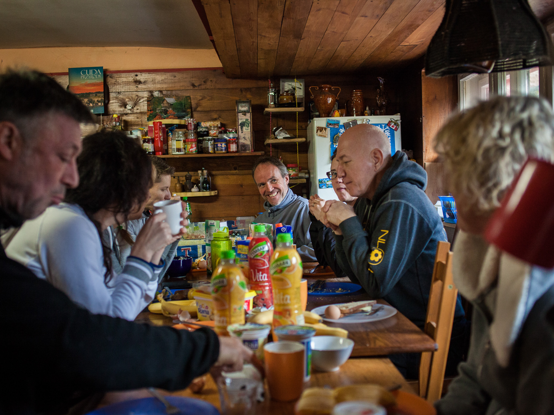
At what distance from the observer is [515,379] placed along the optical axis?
753 mm

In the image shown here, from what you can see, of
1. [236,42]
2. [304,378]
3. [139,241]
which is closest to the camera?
[304,378]

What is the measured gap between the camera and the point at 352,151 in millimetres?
2189

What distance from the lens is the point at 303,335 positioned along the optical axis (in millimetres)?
938

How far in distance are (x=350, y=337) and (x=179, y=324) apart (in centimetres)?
49

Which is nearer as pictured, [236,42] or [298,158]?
[236,42]

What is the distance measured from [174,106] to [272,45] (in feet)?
5.18

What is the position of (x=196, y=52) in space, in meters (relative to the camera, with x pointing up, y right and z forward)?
(1.72, -0.89, 4.87)

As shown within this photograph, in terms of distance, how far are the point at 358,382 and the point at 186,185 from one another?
410cm

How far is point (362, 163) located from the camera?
7.13 feet

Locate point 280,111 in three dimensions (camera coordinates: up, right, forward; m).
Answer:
(1.02, 0.03, 4.65)

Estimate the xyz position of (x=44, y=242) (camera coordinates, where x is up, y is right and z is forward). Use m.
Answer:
(-0.09, -0.63, 1.20)

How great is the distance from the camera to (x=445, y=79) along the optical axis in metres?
4.23

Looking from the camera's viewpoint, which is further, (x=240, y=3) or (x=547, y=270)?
(x=240, y=3)

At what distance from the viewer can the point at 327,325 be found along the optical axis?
1.30 meters

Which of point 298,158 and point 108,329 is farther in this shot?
point 298,158

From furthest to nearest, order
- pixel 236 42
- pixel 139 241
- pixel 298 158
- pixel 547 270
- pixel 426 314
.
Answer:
pixel 298 158 → pixel 236 42 → pixel 426 314 → pixel 139 241 → pixel 547 270

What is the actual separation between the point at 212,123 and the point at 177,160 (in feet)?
1.95

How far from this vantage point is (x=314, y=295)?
5.69 feet

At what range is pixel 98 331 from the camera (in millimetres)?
774

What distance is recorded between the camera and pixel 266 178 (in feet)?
12.3

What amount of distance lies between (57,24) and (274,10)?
2322 mm

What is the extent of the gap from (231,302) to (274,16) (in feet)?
8.60
